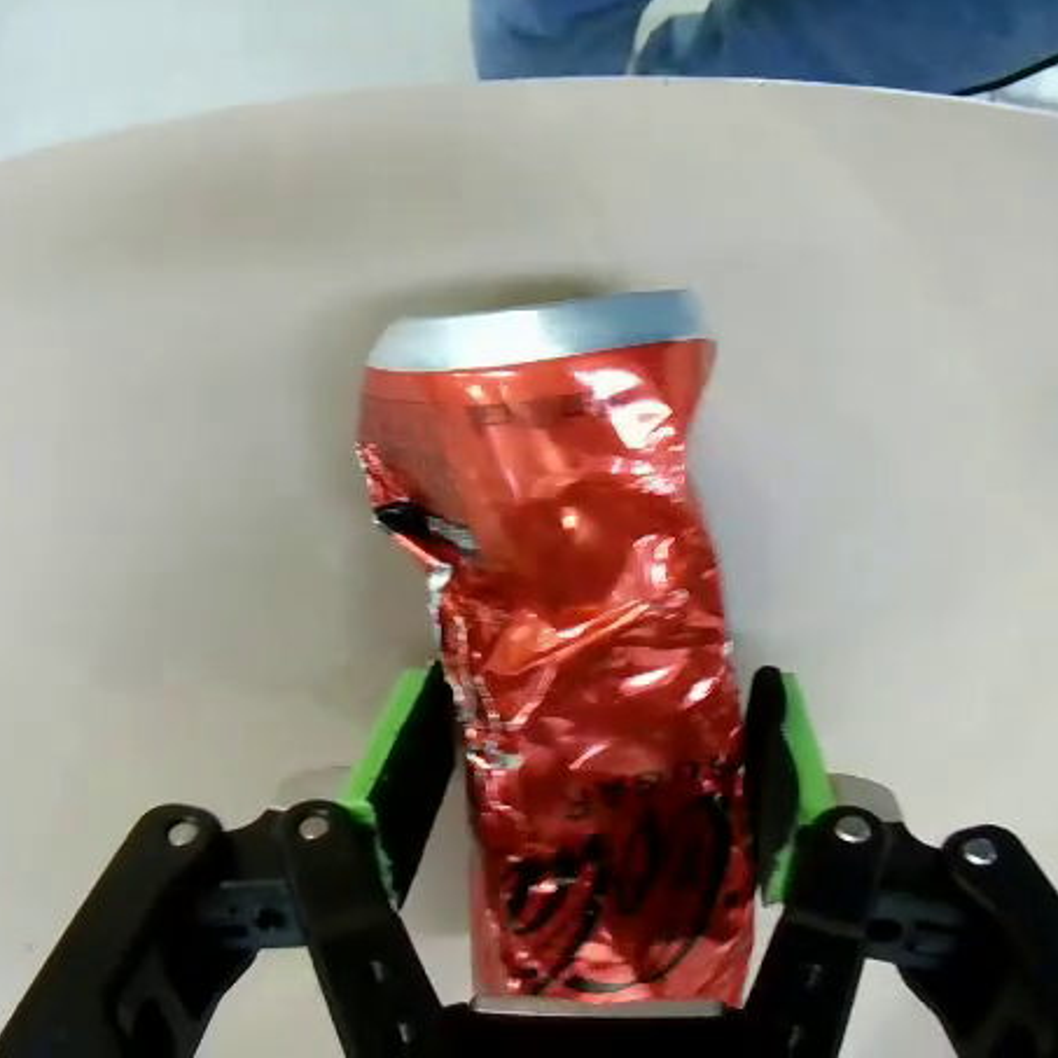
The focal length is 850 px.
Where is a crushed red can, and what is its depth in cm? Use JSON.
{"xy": [524, 433], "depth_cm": 10.4}
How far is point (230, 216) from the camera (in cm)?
13.5
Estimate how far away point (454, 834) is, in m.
0.163
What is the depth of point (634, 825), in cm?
11.8
